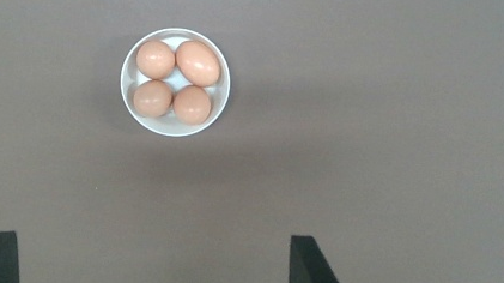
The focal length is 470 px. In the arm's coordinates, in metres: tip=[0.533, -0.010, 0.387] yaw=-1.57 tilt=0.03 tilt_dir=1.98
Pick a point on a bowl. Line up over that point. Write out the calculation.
Bowl: pixel (126, 77)
Going straight down, the gripper lands at: (185, 90)
Error right in the image ≈ -0.066 m
Error up in the image ≈ 0.014 m
Image right, in the arm's axes = (cos(yaw), sin(yaw)) = (cos(-1.57), sin(-1.57)) = (0.001, -1.000)
Image up, in the arm's axes = (-sin(yaw), cos(yaw)) = (1.000, 0.001)
Move = error right × image right + error up × image up = -0.066 × (0.001, -1.000) + 0.014 × (1.000, 0.001) = (0.014, 0.066) m
New position = tip + move = (0.533, -0.010) + (0.014, 0.066) = (0.547, 0.056) m
Distance to move = √(0.014² + 0.066²) = 0.067 m
Lined up before the move (within 0.02 m)? 0.067 ≥ 0.02, so no
